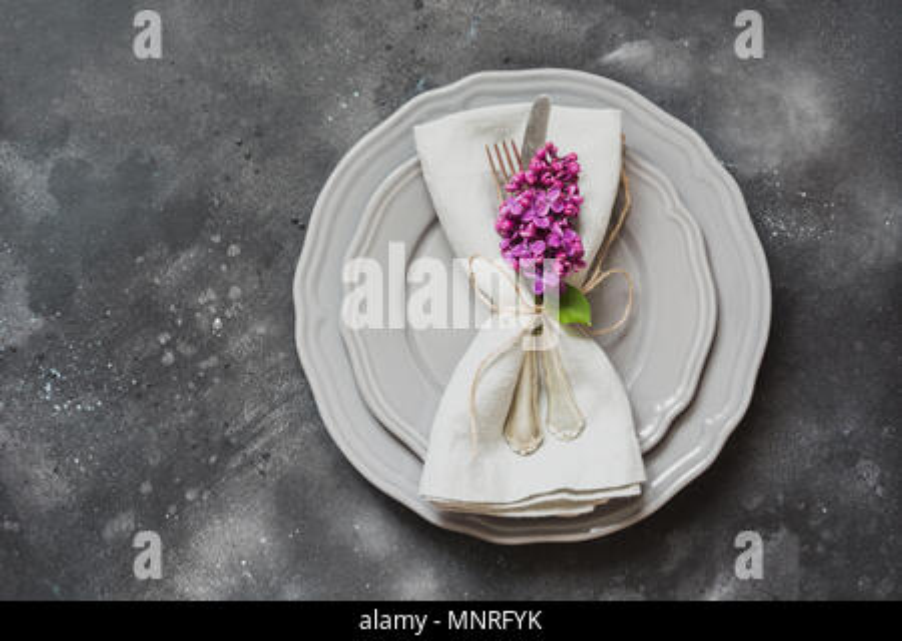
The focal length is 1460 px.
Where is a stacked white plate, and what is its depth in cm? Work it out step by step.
Location: (652, 355)
Endpoints: (295, 307), (768, 295)
Span in the image = sqrt((768 - 295)**2 + (307 - 295)**2) = 473 px
Actual span ~ 28.9 cm
Depth = focal length * actual span / span in the image = 1460 * 28.9 / 473 = 89.2 cm
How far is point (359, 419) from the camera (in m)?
0.885
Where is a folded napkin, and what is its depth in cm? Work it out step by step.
Location: (580, 353)
Endpoints: (512, 105), (536, 513)
Span in the image = sqrt((536 - 512)**2 + (513 - 105)**2) = 409 px
Actual span ~ 24.4 cm
Depth = focal length * actual span / span in the image = 1460 * 24.4 / 409 = 87.1 cm
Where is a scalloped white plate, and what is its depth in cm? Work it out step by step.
Location: (696, 199)
Endpoints: (295, 303), (768, 299)
Span in the image = sqrt((768 - 295)**2 + (303 - 299)**2) = 473 px
Actual span ~ 28.9 cm
Depth = focal length * actual span / span in the image = 1460 * 28.9 / 473 = 89.2 cm
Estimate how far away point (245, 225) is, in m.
0.943
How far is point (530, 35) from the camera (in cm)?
96.0
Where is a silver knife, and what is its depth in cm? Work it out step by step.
Location: (536, 129)
Endpoints: (524, 167), (544, 95)
Span in the image = sqrt((544 - 524)**2 + (167 - 95)**2) = 75 px
Actual span ~ 4.5 cm
Depth = focal length * actual span / span in the image = 1460 * 4.5 / 75 = 87.6 cm
